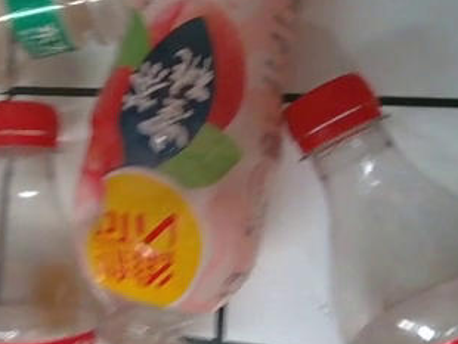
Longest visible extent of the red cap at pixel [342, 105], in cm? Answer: 2.7 cm.
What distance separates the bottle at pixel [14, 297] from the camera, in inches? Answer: 8.5 in.
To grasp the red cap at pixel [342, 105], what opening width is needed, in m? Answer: 0.017 m.
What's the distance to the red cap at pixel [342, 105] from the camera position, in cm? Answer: 18.2 cm.
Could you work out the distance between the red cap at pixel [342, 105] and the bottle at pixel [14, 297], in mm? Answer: 135 mm.
